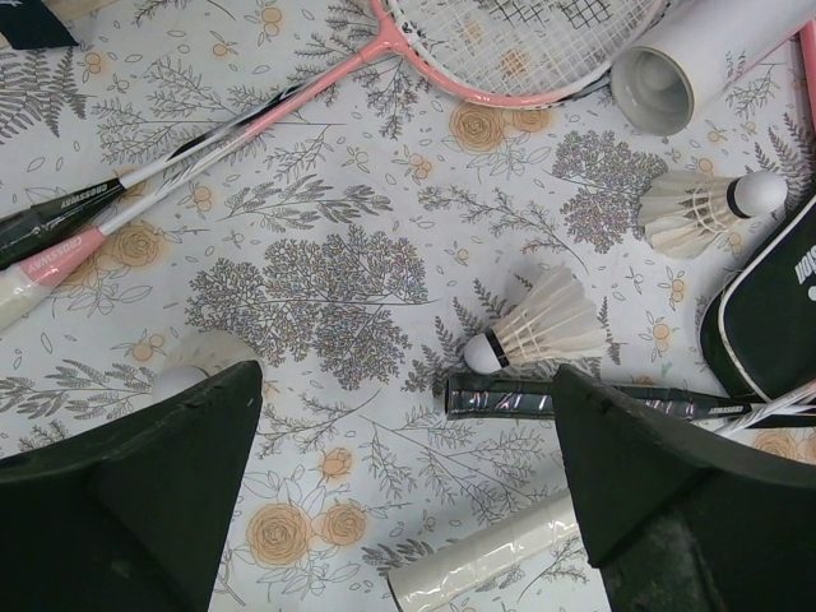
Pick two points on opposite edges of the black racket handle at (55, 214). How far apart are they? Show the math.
True span ≈ 2.3 cm
Edges: (49, 200), (66, 237)
Apparent span = √((66 − 49)² + (237 − 200)²) = 41 px
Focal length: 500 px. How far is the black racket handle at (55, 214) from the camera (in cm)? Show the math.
Distance = focal length × true span / apparent span = 500 × 2.3 / 41 = 28.0 cm
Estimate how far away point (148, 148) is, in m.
0.315
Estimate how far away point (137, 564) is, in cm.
8.4
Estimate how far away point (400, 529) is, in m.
0.322
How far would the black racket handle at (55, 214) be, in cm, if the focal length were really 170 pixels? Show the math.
Distance = focal length × true span / apparent span = 170 × 2.3 / 41 = 9.5 cm
